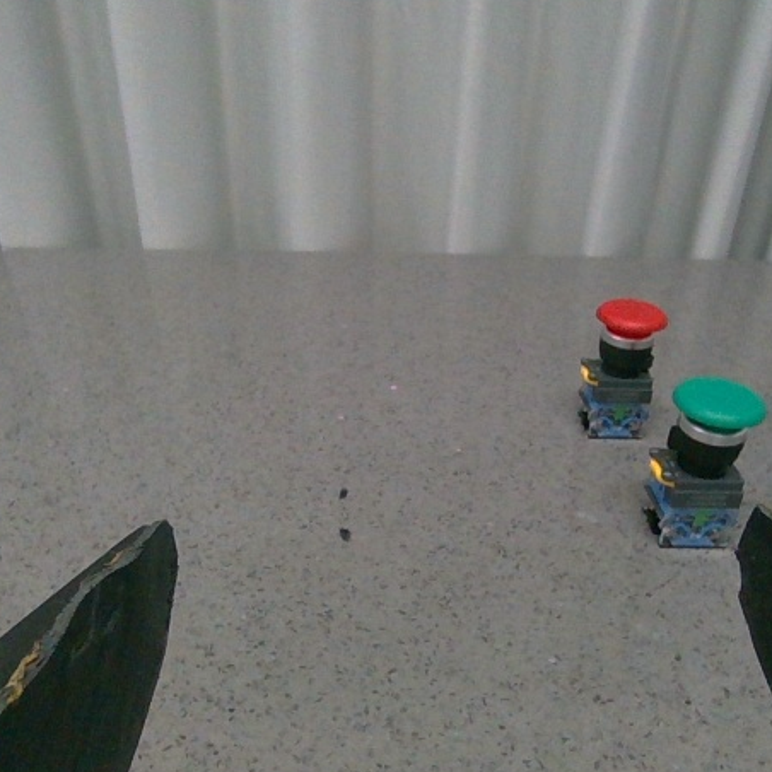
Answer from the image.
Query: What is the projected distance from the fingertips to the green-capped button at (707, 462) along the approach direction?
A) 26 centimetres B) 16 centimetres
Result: B
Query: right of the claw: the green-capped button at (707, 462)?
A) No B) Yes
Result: B
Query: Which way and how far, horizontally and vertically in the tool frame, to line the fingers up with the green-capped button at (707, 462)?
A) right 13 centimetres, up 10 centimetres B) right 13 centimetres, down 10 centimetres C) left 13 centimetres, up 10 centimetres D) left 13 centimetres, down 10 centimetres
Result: B
